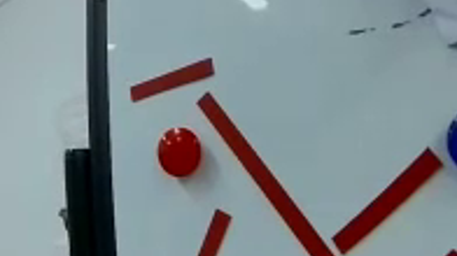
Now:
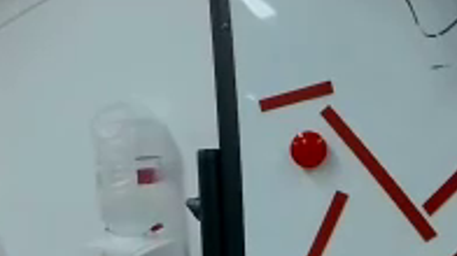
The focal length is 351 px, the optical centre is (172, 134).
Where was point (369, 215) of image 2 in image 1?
[258, 246]
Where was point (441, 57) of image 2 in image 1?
[365, 16]
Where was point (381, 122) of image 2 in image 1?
[275, 114]
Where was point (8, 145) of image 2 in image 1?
out of view
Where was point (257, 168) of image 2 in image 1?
[128, 175]
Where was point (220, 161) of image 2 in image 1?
[90, 165]
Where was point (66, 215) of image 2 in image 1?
[42, 210]
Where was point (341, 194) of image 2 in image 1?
[222, 214]
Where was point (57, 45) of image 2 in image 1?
[33, 36]
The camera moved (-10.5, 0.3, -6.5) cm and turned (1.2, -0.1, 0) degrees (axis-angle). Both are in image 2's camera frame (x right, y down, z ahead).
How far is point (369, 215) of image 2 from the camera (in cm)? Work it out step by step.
In image 1: (258, 246)
Lens distortion: too large to triangulate
Depth by eye ≈ 24.9 cm
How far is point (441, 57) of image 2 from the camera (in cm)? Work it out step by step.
In image 1: (365, 16)
Lens distortion: too large to triangulate
Depth by eye ≈ 22.2 cm
